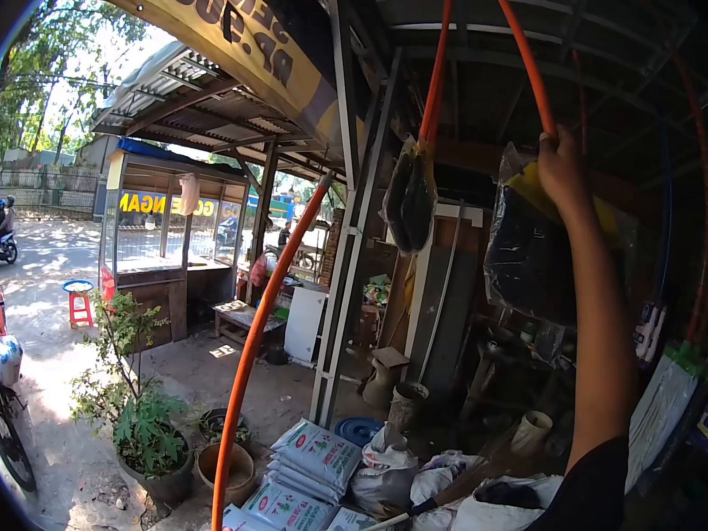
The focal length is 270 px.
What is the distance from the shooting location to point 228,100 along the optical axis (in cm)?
184.8

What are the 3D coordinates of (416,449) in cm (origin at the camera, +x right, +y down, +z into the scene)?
(52.8, 159.7, 193.2)

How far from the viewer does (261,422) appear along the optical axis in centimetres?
185.7

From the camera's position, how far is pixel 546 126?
0.837 ft

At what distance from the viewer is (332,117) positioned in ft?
3.453

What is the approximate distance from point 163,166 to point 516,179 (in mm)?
3113

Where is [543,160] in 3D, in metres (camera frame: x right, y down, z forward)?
(0.208, -0.118, 0.231)

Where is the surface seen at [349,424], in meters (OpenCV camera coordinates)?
(-0.040, 1.048, 1.585)

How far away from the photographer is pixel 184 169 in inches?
96.25

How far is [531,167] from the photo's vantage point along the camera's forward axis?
0.253m

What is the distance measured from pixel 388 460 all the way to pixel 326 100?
1.615m

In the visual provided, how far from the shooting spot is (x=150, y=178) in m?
2.134

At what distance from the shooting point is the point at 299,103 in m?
0.880

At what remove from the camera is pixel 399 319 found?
261.5cm

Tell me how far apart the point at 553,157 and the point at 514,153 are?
4.8 centimetres
